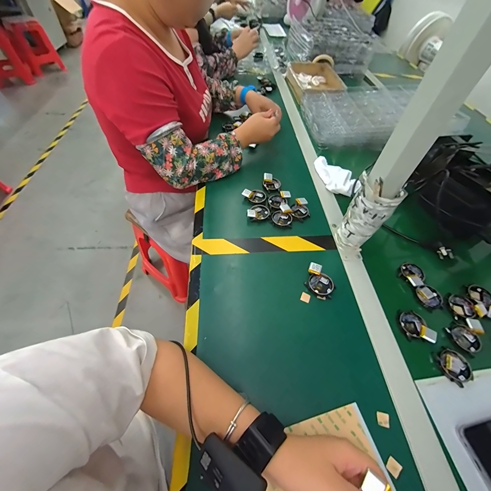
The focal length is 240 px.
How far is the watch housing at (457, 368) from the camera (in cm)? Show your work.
Edge pixels: (442, 349), (470, 380)
Physical size ≈ 6.6 cm
Apparent size = √((470 - 442)² + (380 - 349)²) = 42 px
Depth = focal length × physical size / apparent size = 240 × 6.6 / 42 = 37.7 cm
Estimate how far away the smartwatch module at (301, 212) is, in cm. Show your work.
Edge pixels: (291, 212), (309, 212)
Physical size ≈ 4.1 cm
Apparent size = 309 - 291 = 18 px
Depth = focal length × physical size / apparent size = 240 × 4.1 / 18 = 54.7 cm
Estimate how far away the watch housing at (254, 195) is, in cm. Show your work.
Edge pixels: (241, 194), (266, 197)
Physical size ≈ 6.0 cm
Apparent size = √((266 - 241)² + (197 - 194)²) = 25 px
Depth = focal length × physical size / apparent size = 240 × 6.0 / 25 = 57.6 cm
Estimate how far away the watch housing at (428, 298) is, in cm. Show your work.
Edge pixels: (420, 285), (438, 308)
Physical size ≈ 5.5 cm
Apparent size = √((438 - 420)² + (308 - 285)²) = 29 px
Depth = focal length × physical size / apparent size = 240 × 5.5 / 29 = 45.5 cm
